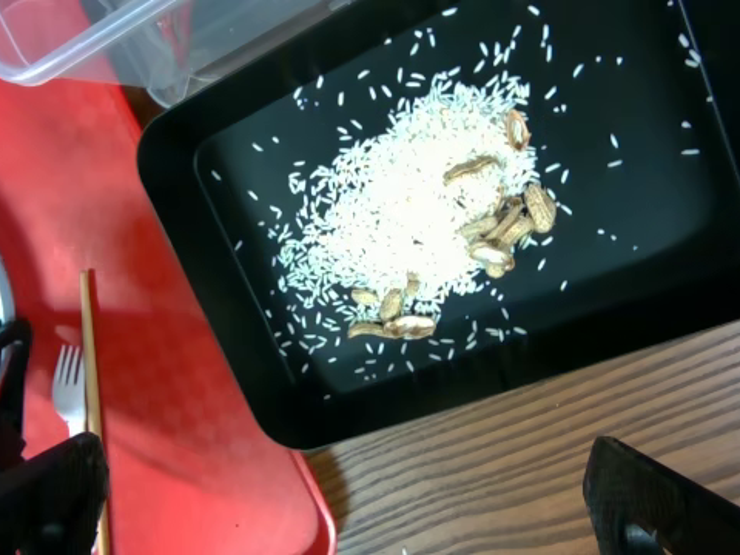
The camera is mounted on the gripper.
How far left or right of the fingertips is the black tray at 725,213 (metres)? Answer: right 0.178
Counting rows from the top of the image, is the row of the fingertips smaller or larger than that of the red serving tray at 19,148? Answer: larger
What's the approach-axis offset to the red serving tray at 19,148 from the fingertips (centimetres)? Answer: 23.9
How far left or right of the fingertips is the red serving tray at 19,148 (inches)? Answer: left 8.0
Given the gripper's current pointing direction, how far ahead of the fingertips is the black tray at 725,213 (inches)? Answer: 6.0
